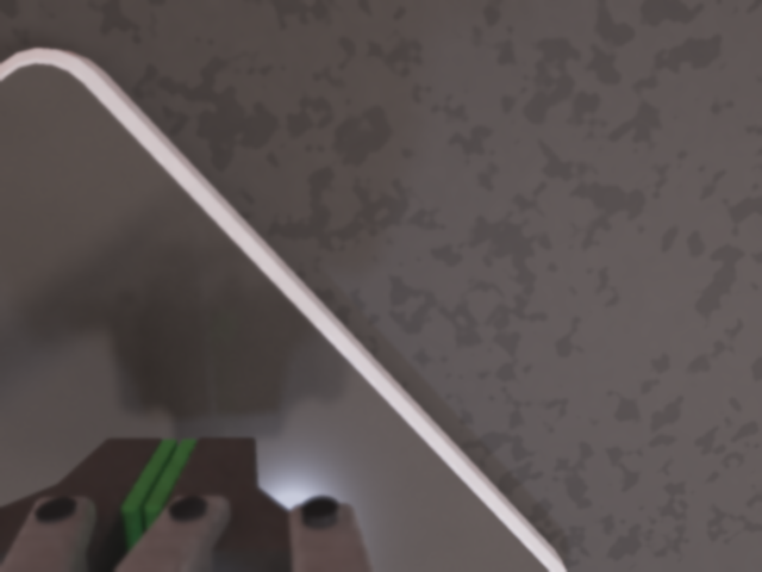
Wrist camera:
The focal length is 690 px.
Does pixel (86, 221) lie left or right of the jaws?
Going by the photo, left.
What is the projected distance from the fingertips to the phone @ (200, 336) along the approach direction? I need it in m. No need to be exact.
0.02 meters forward.
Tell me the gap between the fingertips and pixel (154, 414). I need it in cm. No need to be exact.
2 centimeters away.
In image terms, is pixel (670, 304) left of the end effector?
nope
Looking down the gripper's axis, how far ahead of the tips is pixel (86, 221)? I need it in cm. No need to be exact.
2 centimeters or so.
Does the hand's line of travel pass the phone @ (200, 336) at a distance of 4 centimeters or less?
yep
